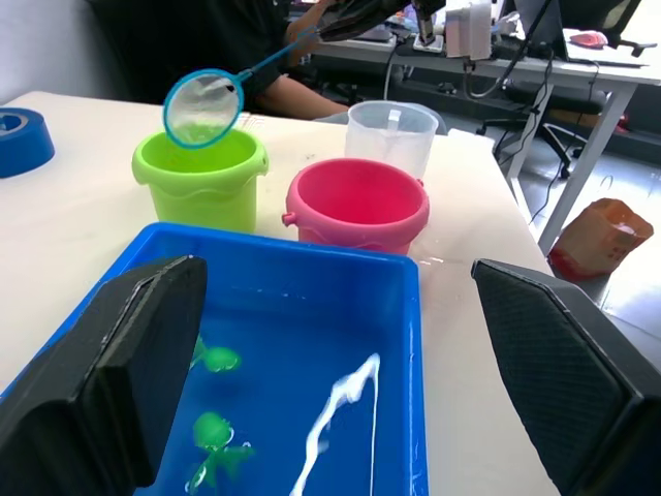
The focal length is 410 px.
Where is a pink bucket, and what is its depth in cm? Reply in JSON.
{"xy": [368, 202], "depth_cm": 36.8}
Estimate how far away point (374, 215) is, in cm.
36.8
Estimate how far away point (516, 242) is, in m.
0.42
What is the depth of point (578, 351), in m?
0.06
